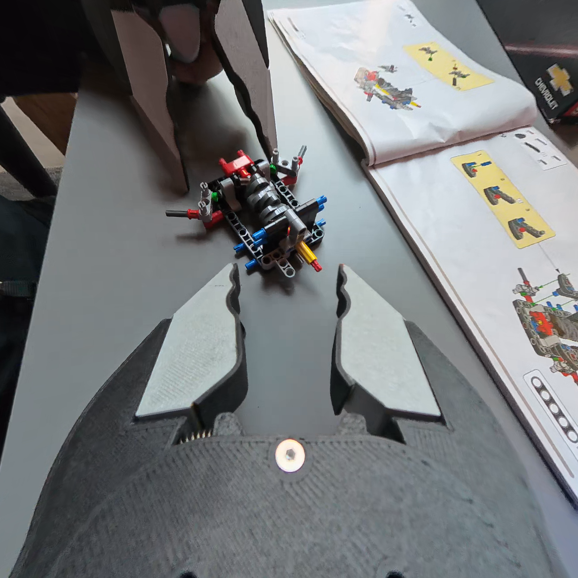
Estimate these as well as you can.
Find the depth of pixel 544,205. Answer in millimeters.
Looks like 210 mm.
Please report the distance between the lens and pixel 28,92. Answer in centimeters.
26.2 cm, roughly.
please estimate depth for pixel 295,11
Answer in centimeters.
Approximately 30.2 cm.
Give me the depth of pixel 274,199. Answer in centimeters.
Maybe 16.2 cm.
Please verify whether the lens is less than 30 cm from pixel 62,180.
yes
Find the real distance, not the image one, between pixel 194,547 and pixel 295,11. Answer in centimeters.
It comes to 46.8 cm.
